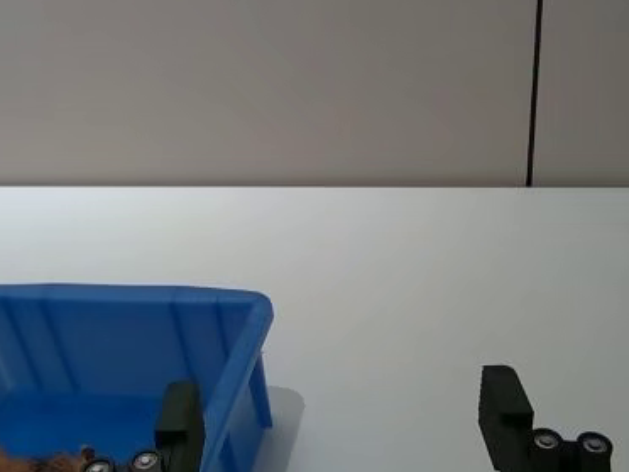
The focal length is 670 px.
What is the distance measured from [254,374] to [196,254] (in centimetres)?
19.8

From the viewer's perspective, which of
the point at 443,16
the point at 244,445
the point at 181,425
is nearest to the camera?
the point at 181,425

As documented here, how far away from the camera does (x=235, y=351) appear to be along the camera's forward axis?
301 millimetres

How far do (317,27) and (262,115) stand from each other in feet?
0.294

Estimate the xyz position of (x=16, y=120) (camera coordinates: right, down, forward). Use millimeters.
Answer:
(-274, -106, 611)

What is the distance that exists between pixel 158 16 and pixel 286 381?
320 mm

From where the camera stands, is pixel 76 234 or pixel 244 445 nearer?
pixel 244 445

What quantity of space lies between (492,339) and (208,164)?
0.311 m

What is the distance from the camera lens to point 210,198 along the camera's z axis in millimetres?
576

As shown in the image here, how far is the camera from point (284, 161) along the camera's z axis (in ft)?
1.915

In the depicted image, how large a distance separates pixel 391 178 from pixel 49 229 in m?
0.292

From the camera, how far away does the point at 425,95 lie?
0.528m

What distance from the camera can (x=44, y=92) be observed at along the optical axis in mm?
589

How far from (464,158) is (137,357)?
0.318 m

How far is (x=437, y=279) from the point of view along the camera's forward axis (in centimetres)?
44.9

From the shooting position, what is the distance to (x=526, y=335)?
39.5 cm

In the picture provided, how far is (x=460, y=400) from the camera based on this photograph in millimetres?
360

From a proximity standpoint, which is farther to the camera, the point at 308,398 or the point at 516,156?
the point at 516,156

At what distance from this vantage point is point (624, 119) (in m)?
0.506

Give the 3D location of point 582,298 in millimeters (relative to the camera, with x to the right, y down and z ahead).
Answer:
(169, 39, 417)

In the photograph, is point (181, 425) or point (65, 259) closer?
point (181, 425)

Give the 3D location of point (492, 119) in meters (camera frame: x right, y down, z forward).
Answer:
(0.142, -0.093, 0.528)

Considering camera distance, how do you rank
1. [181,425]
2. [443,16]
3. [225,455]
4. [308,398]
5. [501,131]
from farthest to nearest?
1. [501,131]
2. [443,16]
3. [308,398]
4. [225,455]
5. [181,425]
